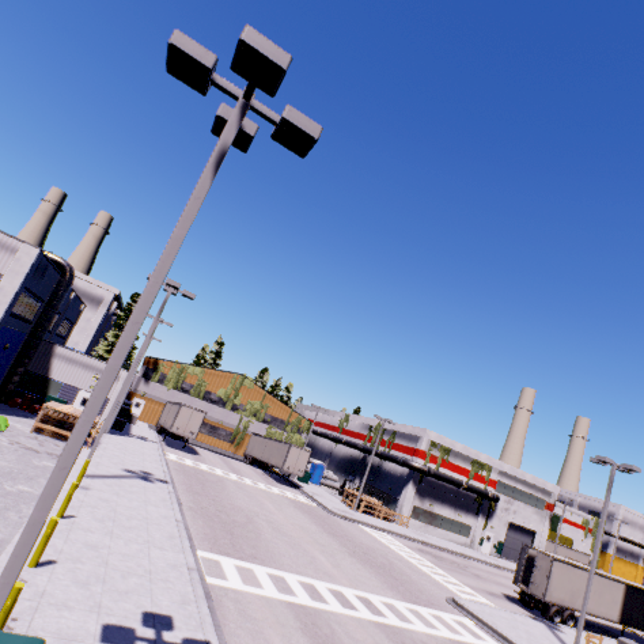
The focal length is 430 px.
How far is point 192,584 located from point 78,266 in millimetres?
71580

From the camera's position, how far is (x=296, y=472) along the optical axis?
1788 inches

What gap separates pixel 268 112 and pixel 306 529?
27.0m

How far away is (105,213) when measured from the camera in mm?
75687

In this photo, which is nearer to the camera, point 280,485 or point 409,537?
point 409,537

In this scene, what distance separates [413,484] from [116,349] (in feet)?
157

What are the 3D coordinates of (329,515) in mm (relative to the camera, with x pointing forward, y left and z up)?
(36813, -687, -16841)

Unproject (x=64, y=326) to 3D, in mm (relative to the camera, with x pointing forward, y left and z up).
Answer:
(45644, 26580, -679)

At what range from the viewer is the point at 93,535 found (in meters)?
13.8

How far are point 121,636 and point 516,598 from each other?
32286mm

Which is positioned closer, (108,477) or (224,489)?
(108,477)

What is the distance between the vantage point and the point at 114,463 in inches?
981

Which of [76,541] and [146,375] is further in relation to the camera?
[146,375]

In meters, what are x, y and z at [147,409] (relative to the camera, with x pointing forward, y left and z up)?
(54.73, 21.87, -11.23)

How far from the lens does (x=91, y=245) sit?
74.1m

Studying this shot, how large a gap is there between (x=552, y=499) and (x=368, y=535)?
115 ft

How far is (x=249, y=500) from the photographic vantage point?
30310 millimetres

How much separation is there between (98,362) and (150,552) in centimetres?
2432

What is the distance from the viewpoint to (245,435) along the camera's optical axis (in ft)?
194

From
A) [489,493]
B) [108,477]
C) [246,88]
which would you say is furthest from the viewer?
[489,493]

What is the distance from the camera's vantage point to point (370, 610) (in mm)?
17154

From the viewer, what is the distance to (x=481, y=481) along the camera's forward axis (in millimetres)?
52075

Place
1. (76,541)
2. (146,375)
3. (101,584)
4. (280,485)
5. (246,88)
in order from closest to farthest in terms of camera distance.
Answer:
(246,88), (101,584), (76,541), (280,485), (146,375)
